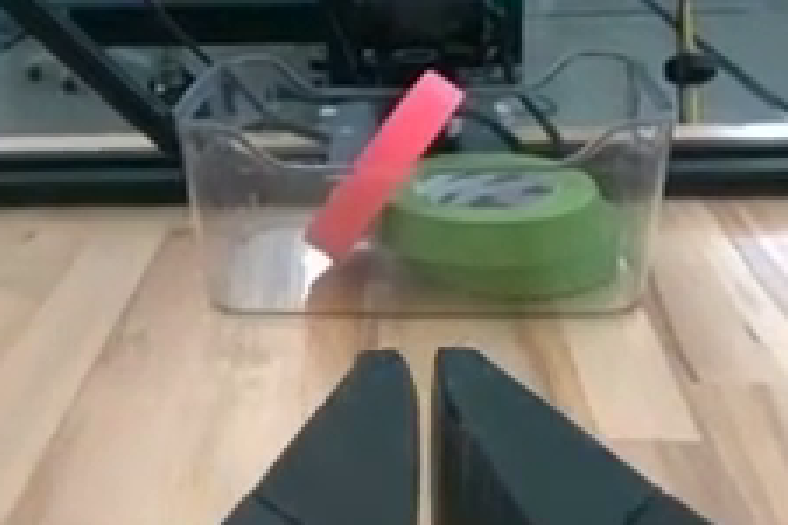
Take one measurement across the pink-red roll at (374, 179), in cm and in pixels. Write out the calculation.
True span ≈ 10.9 cm
Edges: (323, 250), (446, 80)
Span in the image = sqrt((446 - 323)^2 + (250 - 80)^2) = 210 px
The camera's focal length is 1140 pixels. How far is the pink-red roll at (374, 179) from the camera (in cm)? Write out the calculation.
Depth = focal length * true span / span in the image = 1140 * 10.9 / 210 = 59.2 cm
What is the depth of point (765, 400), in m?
0.493
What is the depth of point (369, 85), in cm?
74.7
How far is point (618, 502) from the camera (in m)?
0.072
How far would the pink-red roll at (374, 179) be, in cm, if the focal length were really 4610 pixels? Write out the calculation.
Depth = focal length * true span / span in the image = 4610 * 10.9 / 210 = 239.3 cm
